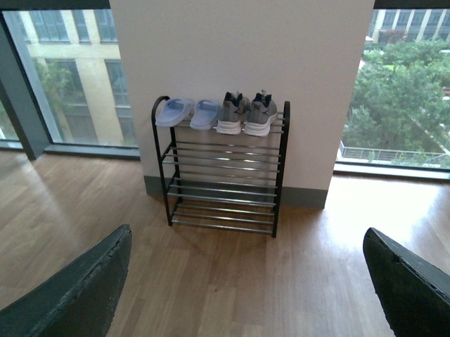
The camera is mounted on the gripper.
**Question:** Roughly how long would you say the grey sneaker near (236, 104) is?
**Answer:** 15.4 centimetres

**Question:** The grey sneaker near (236, 104) width?
**Answer:** 7.9 centimetres

